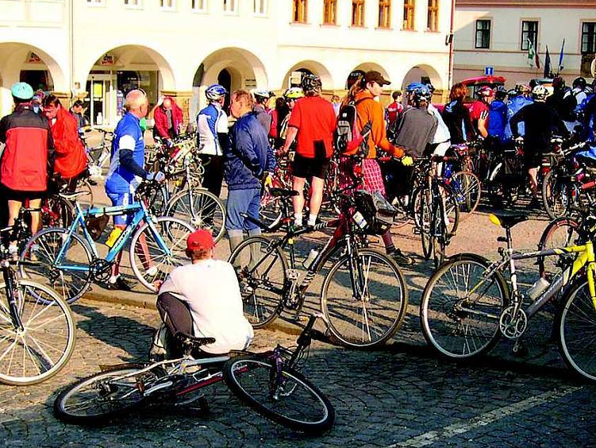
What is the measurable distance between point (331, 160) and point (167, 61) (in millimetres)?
28910

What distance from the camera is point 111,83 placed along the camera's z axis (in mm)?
44907

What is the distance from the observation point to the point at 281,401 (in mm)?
7305

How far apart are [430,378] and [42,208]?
6047mm

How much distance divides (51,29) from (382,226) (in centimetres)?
3090

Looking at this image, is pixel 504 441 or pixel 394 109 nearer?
pixel 504 441

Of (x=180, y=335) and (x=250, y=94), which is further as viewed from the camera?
(x=250, y=94)

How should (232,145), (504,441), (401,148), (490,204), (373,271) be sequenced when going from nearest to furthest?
(504,441) < (373,271) < (232,145) < (401,148) < (490,204)

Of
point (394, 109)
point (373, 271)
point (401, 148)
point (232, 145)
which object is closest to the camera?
point (373, 271)

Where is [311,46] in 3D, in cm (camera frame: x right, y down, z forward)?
(55, -725, 4928)

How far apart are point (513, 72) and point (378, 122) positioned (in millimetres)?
57332

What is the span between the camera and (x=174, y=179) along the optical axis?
16.9 meters

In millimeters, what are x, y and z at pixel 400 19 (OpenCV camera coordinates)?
(4593, -9169, 54141)

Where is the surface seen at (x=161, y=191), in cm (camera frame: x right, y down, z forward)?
(-175, -41, 1543)

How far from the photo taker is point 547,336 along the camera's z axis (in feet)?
31.0

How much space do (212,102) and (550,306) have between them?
6.79 metres

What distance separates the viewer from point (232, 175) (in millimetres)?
11409

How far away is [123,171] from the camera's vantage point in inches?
448

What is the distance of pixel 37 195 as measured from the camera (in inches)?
469

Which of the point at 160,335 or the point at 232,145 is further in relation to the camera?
the point at 232,145

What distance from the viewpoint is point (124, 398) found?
733cm

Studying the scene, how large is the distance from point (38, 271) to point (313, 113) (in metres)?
4.23

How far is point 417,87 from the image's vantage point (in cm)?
1437
